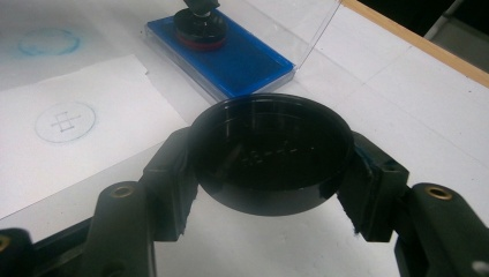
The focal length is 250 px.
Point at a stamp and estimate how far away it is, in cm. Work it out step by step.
Position in the image: (198, 27)
Opposite edges: (174, 25), (226, 25)
Apparent size = 226 − 174 = 52 px
True size ≈ 4.9 cm
Depth = focal length × true size ÷ apparent size = 250 × 4.9 ÷ 52 = 23.6 cm
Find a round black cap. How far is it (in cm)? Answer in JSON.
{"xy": [271, 152], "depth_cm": 10.1}
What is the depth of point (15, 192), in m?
0.150
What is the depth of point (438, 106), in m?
0.277
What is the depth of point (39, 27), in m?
0.244
